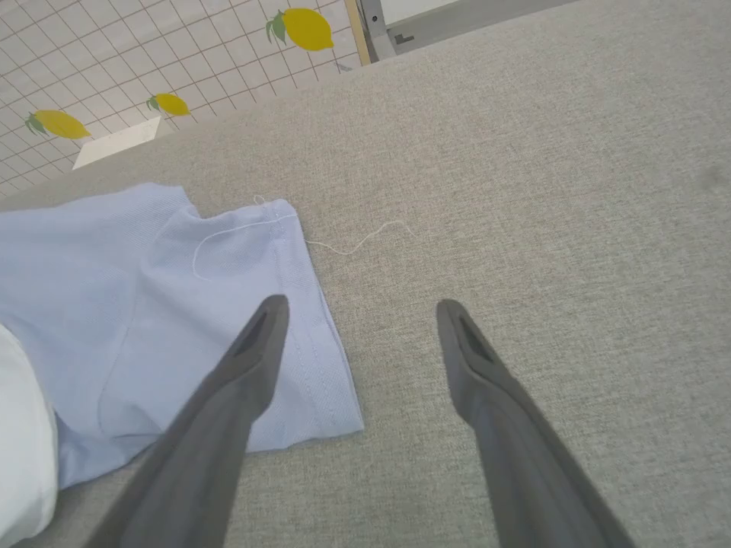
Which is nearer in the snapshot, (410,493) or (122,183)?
(410,493)

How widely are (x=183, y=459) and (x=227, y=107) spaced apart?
35.32 inches

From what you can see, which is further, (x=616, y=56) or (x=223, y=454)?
(x=616, y=56)

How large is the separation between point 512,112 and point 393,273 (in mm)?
133

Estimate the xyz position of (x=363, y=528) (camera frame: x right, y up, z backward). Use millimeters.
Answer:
(0, -94, -138)

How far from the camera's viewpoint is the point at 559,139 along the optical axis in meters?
0.214

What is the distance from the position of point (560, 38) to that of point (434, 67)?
89mm

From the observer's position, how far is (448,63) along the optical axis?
28.2 cm

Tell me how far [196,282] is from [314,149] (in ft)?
0.417

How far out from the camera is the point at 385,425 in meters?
0.155

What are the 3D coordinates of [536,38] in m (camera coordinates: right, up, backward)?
(0.125, 0.171, -0.273)

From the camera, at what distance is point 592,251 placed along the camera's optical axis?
0.579 feet

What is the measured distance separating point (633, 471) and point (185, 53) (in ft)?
2.907

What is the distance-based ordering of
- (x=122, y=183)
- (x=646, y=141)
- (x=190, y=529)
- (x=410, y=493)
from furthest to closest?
(x=122, y=183)
(x=646, y=141)
(x=410, y=493)
(x=190, y=529)

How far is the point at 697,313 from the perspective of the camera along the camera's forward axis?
0.513ft

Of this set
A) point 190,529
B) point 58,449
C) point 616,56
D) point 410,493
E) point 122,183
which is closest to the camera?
point 190,529

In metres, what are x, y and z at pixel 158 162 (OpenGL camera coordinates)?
(-0.176, 0.096, -0.312)

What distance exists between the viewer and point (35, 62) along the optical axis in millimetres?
675

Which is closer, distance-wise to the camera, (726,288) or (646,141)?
(726,288)

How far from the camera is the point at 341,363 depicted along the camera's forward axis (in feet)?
0.538

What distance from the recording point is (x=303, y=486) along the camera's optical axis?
0.149m

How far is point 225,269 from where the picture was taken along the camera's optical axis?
196 millimetres

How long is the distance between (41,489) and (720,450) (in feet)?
0.908
